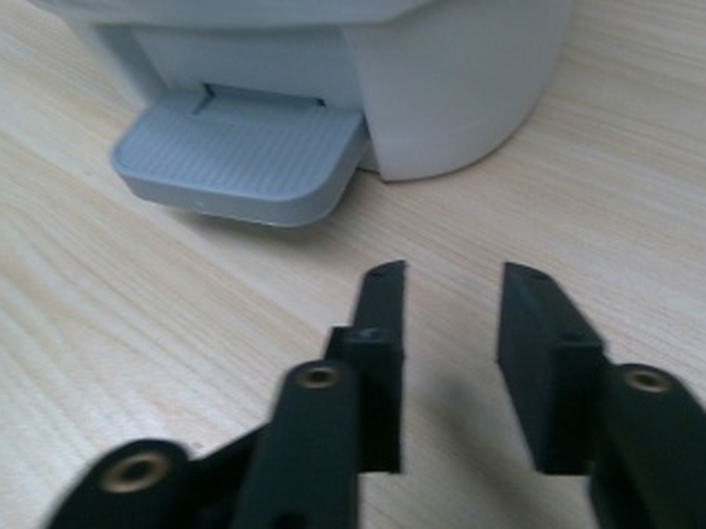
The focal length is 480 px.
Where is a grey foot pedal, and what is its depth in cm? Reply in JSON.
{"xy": [245, 155], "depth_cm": 12.8}
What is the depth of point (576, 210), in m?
0.146
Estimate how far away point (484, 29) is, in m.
0.113
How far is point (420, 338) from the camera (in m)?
0.129
